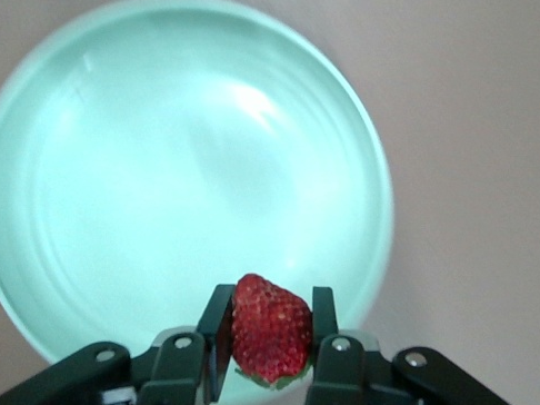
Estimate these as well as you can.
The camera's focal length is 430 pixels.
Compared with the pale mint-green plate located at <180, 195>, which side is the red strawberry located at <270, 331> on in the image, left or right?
Right

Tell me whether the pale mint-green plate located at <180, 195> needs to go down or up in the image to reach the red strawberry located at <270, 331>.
Down

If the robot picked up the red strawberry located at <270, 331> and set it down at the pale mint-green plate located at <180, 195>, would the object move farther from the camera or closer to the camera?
Farther

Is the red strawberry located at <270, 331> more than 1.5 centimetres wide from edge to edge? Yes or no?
Yes

